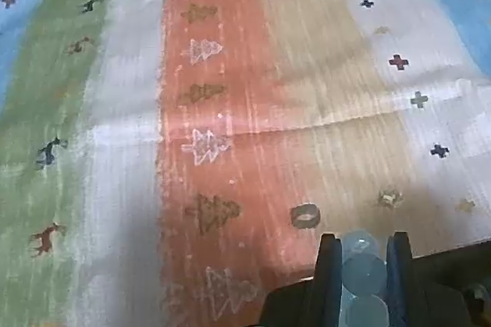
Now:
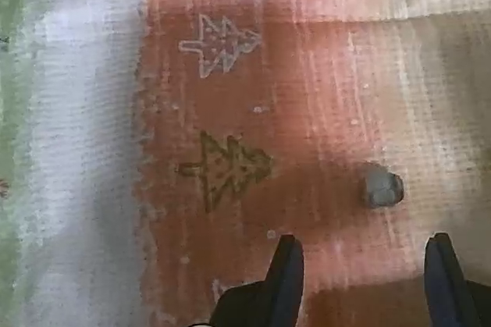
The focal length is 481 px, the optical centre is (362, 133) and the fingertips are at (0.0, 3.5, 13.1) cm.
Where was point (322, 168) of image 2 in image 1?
[270, 210]
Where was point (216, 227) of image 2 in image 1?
[207, 241]
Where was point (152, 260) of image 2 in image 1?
[168, 259]
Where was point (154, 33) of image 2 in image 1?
[165, 140]
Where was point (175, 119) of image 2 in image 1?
[181, 186]
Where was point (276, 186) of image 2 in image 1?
[243, 219]
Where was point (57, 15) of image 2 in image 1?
[100, 129]
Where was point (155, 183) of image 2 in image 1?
[170, 218]
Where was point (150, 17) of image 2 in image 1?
[162, 131]
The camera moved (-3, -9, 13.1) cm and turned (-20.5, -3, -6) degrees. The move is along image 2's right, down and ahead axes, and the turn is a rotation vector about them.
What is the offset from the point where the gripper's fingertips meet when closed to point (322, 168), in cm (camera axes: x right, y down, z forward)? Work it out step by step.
In image 1: (270, 210)
Lens distortion: small
Corrected for the turn = (270, 210) rotated by (20.5, 3, 6) degrees = (297, 27)
Disparity in y = 27 - 168 = -141 px
Pixels from centre = 27 - 133 = -106 px
Depth = (focal length * move down - pixels from centre * move ahead) / disparity = (481 * (-9) - (-106) * 13.1) / (-141) = (-4329 - (-1388.6)) / (-141) = -2940.4 / (-141) = 20.9 cm
Right of the camera = (x - centre x) * depth / focal length = (322 - 362) * 20.9 / 481 = -1.7 cm
Down from the camera = (y - centre y) * depth / focal length = (168 - 133) * 20.9 / 481 = 1.5 cm
From the fingertips = (right, down, depth) - fingertips = (-1.7, 1.5, 20.9) - (0.0, 3.5, 13.1) = (-1.7, -2.0, 7.8) cm
Between the fingers? no
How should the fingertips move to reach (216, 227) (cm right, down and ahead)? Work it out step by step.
In image 1: (207, 241)
Lens distortion: noticeable, but triangulation still works here
Corrected for the turn = (207, 241) rotated by (20.5, 3, 6) degrees = (235, 52)
Disparity in y = 52 - 227 = -175 px
Pixels from centre = 52 - 133 = -81 px
Depth = (focal length * move down - pixels from centre * move ahead) / disparity = (481 * (-9) - (-81) * 13.1) / (-175) = (-4329 - (-1061.1)) / (-175) = -3267.9 / (-175) = 18.7 cm
Right of the camera ~ -6.0 cm
Down from the camera ~ 3.8 cm
From the fingertips = (right, down, depth) - fingertips = (-6.0, 3.8, 18.7) - (0.0, 3.5, 13.1) = (-6.0, 0.3, 5.6) cm
Between the fingers? no
